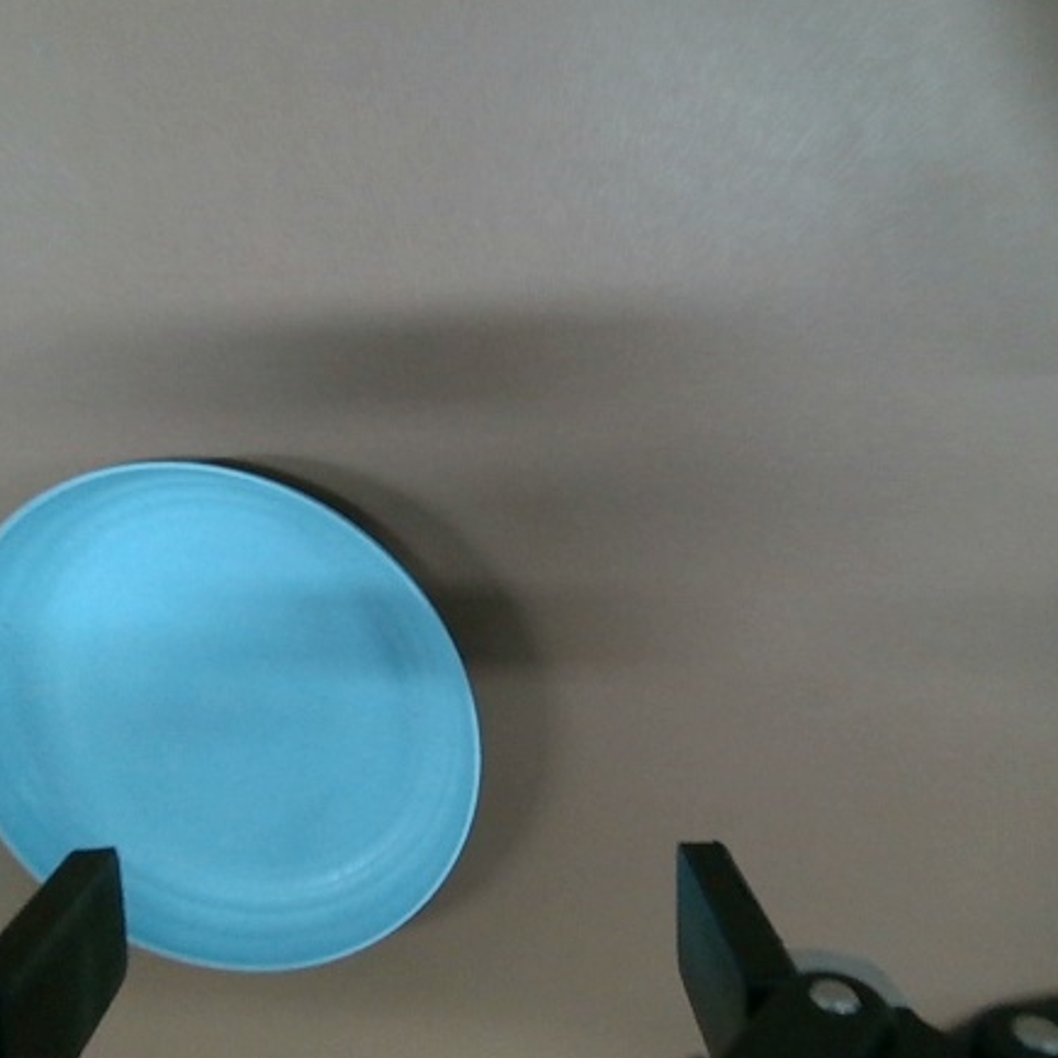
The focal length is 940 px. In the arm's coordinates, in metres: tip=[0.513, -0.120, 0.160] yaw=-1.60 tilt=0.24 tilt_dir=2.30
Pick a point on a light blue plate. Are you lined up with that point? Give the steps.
Light blue plate: pixel (198, 679)
Where the gripper would land: (513, 555)
Error right in the picture ≈ -0.118 m
Error up in the picture ≈ -0.054 m
Picture right, in the arm's axes = (cos(yaw), sin(yaw)) = (cos(-1.60), sin(-1.60)) = (-0.029, -1.000)
Picture up, in the arm's axes = (-sin(yaw), cos(yaw)) = (1.000, -0.029)
Move = error right * picture right + error up * picture up = -0.118 * (-0.029, -1.000) + (-0.054) * (1.000, -0.029) = (-0.051, 0.120) m
Goal = tip + move = (0.513, -0.120) + (-0.051, 0.120) = (0.462, 0.000) m
Length of the move = sqrt((-0.051)^2 + 0.120^2) = 0.130 m
Lined up (within 0.02 m)? 0.130 >= 0.02, so no
